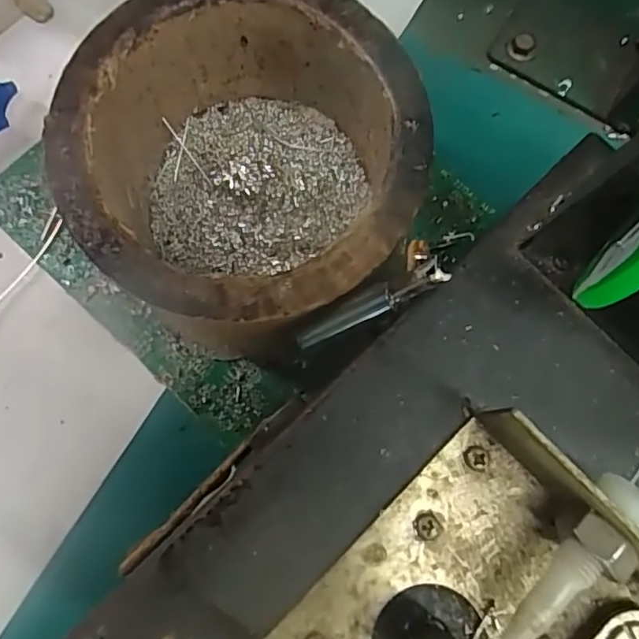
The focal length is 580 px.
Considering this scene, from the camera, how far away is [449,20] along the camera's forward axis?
8.46 inches

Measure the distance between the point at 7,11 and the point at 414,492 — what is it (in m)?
0.22

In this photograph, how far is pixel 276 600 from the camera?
11.7cm

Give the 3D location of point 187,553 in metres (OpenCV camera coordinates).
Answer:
(-0.026, 0.046, 0.119)

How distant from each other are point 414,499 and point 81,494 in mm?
115

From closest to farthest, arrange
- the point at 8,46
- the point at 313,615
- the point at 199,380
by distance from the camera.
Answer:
the point at 313,615, the point at 199,380, the point at 8,46

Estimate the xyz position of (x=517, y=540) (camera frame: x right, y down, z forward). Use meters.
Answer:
(0.039, 0.044, 0.118)

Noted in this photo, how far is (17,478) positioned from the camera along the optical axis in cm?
18.6

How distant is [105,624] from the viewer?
0.12 metres

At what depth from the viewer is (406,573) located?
117mm

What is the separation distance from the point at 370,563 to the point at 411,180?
8.6 cm

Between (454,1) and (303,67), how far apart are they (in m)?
0.08

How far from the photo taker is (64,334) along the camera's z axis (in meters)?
0.19

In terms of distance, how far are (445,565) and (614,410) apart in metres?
0.05

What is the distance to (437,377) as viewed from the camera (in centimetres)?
12.5

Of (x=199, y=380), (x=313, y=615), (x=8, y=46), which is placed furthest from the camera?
(x=8, y=46)

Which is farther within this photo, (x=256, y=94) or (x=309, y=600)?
(x=256, y=94)

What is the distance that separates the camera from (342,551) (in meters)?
0.12

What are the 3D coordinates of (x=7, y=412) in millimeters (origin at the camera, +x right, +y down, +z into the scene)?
(-99, 29, 189)

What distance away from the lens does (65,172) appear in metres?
0.14

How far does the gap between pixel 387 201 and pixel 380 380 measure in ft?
0.15

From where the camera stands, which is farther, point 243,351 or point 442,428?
point 243,351

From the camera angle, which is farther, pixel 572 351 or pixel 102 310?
pixel 102 310
